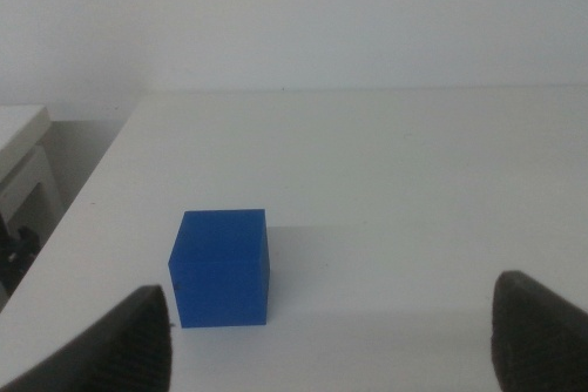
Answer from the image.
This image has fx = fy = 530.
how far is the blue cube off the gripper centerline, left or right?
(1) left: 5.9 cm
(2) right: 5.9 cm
1
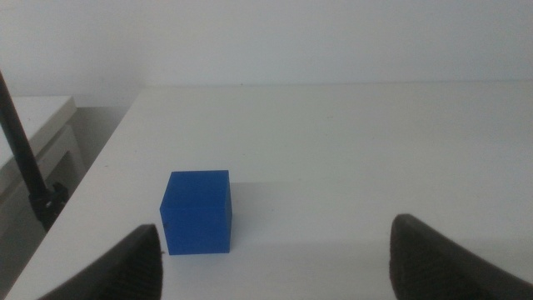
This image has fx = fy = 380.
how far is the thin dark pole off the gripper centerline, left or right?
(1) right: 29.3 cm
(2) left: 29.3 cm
2
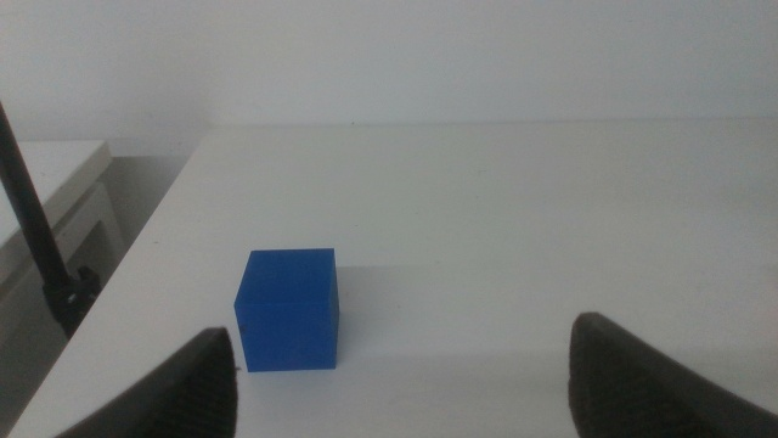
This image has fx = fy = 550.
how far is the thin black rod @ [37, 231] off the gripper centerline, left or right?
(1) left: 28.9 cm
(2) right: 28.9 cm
1
